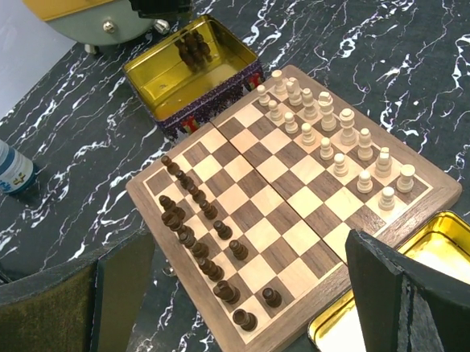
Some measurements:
Query: Based on this wrist cam shot, is the dark pawn near x=244, y=317 left of where the TCP is now?
Result: yes
Query: Based on this wrist cam shot, is the board near x=291, y=208 left of where the TCP is now?
Result: no
Query: After a 36 centimetres push forward along its pointing axis, is the end effector still shy of the board near x=291, y=208?
Result: no
Query: How far away along the pointing direction is the dark pawn near x=244, y=317 from the gripper fingertips? Answer in centimeters.
Result: 3.4 centimetres
